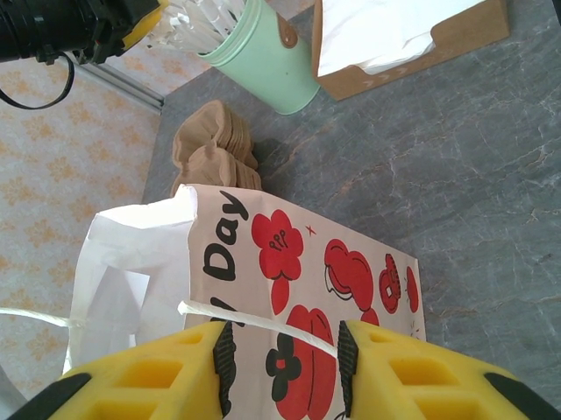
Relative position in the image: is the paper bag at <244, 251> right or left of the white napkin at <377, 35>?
left
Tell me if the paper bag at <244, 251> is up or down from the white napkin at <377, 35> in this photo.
down
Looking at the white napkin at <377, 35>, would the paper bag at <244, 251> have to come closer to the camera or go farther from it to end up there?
farther
